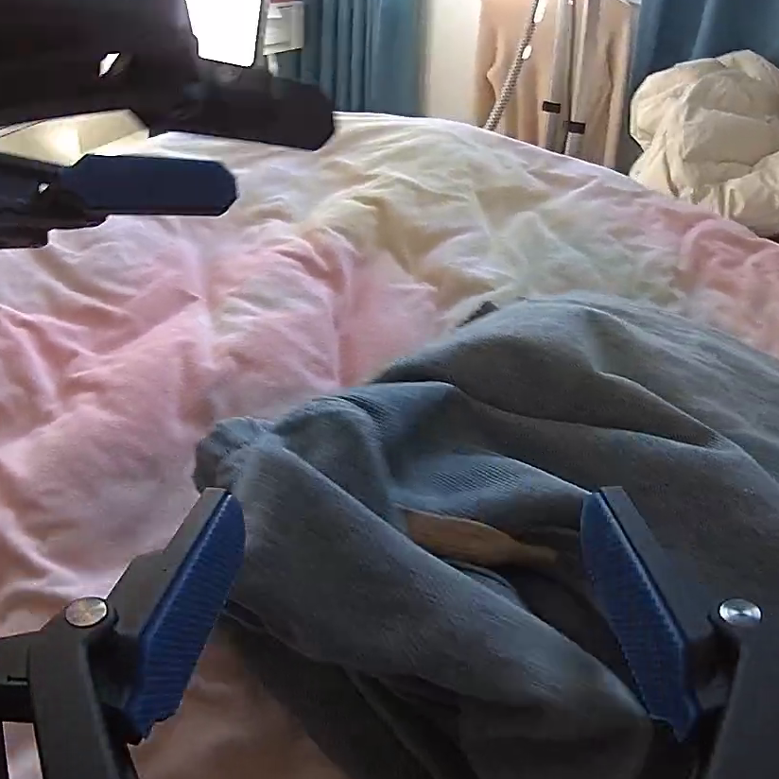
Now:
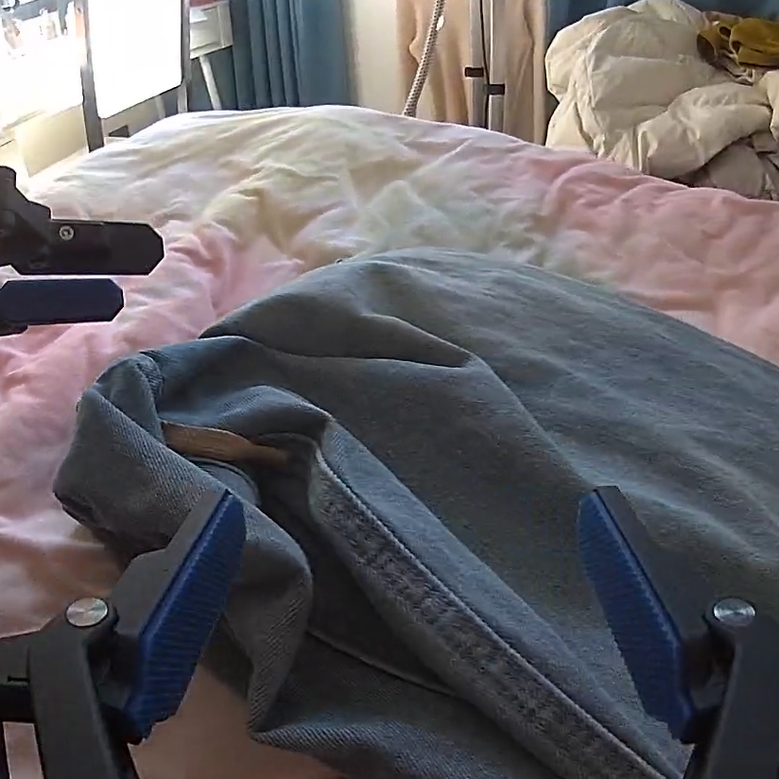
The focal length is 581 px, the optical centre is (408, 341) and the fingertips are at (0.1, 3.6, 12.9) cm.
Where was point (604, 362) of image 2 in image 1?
out of view
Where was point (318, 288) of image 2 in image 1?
[538, 333]
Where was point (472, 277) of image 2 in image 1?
[676, 337]
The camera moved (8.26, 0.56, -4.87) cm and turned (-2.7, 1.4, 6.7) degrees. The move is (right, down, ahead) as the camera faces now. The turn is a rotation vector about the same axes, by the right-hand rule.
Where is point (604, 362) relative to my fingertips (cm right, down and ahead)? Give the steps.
Same point in image 1: out of view, so can't triangulate
Depth by eye ≈ 24.7 cm
Right of the camera ≈ 8.7 cm
Down from the camera ≈ 0.9 cm
Offset = (right, down, depth) − fingertips = (8.7, 0.9, 24.7) − (0.1, 3.6, 12.9) = (8.6, -2.7, 11.8) cm
Between the fingers? no
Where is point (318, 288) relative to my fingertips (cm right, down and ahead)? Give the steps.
Same point in image 1: (538, 333)
Lens distortion: small
Without the rotation = (538, 333) rotated by (2.7, -1.4, -6.7) degrees = (520, 291)
Parallax in x = 520 − 318 = 202 px
Pixels from centre = 520 − 408 = 112 px
Depth = (focal length × move right − pixels from centre × move ahead) ÷ parallax = (581 × 8.26 − 112 × (-4.87)) ÷ 202 = (4799.06 − (-545.44)) ÷ 202 = 5344.5 ÷ 202 = 26.5 cm
Right of the camera = (x − centre x) × depth ÷ focal length = (318 − 408) × 26.5 ÷ 581 = -4.1 cm
Down from the camera = (y − centre y) × depth ÷ focal length = (288 − 341) × 26.5 ÷ 581 = -2.4 cm
Offset = (right, down, depth) − fingertips = (-4.1, -2.4, 26.5) − (0.1, 3.6, 12.9) = (-4.2, -6.0, 13.6) cm
Between the fingers? no
